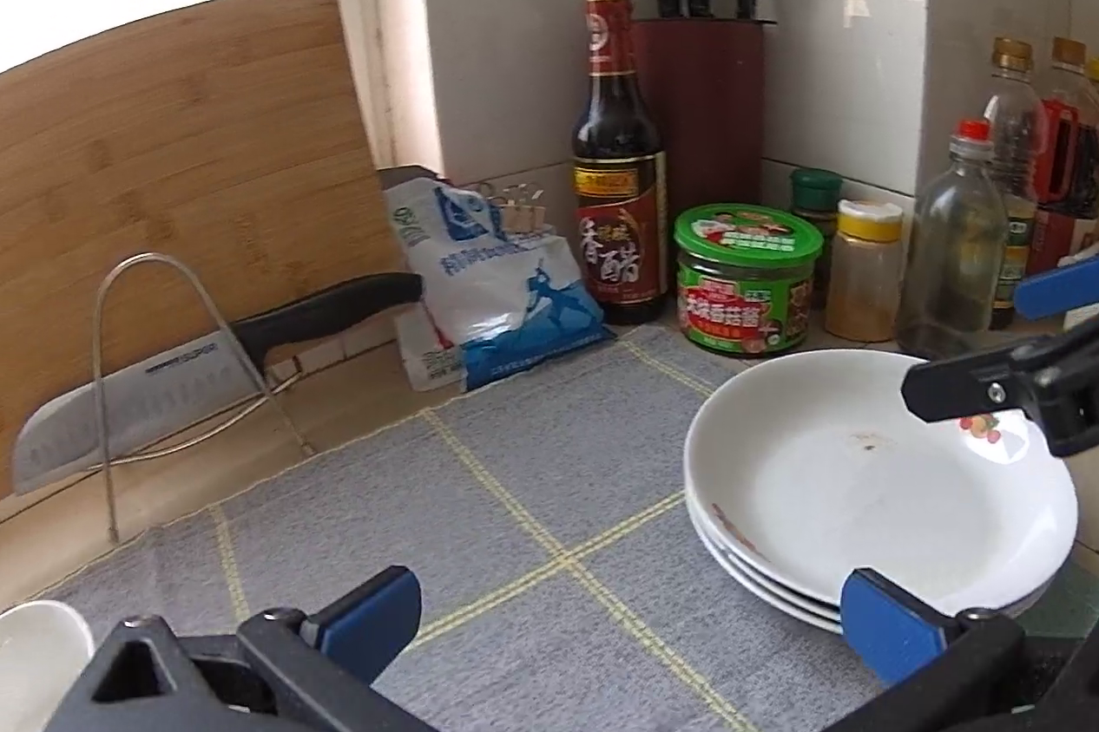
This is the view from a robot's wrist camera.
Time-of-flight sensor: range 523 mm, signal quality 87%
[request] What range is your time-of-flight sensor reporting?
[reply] 523 mm
[request] how wide the green-lidded jar located at (745,278) is? [centimeters]
[reply] approximately 9.5 cm
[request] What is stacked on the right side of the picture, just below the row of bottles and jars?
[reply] It is a stack of white plates.
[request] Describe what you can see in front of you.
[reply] A kitchen counter with a grey cloth marked with yellow lines, white dishes, a knife by a wooden cutting board, and assorted bottles and jars in the corner, with black and blue gripper parts at the edges.
[request] How far from the camera would you say the green-lidded jar located at (745,278) is? [centimeters]
[reply] approximately 41.1 cm
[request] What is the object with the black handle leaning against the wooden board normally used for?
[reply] Cutting and chopping food
